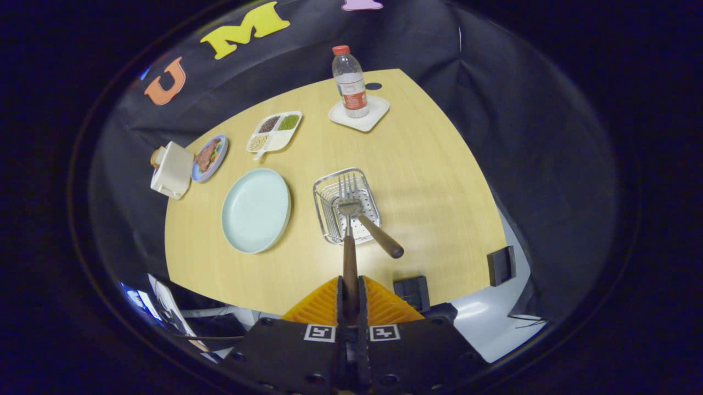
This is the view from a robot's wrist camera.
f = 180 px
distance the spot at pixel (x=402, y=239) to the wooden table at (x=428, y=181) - 5.4 in
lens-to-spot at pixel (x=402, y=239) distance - 11.3 in
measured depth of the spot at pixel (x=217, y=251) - 13.7 in
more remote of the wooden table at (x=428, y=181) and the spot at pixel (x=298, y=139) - the spot at pixel (x=298, y=139)
